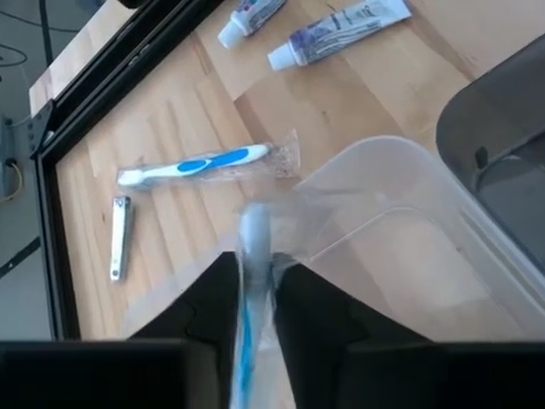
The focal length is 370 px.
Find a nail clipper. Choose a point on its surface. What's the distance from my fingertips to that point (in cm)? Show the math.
Where the fingertips would meet: at (256, 273), depth: about 11.0 cm
Nail clipper: at (117, 236), depth: about 36.1 cm
Ahead = object depth - fingertip depth = 36.1 - 11.0 = 25.1 cm
Right of the fingertips: about -11.3 cm
Down from the fingertips: about 0.9 cm
Distance = sqrt(ahead^2 + right^2 + down^2) = sqrt(25.1^2 + (-11.3)^2 + 0.9^2) = 27.5 cm
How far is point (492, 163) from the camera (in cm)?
20.1
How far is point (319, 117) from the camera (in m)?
0.276
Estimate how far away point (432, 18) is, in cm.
24.6
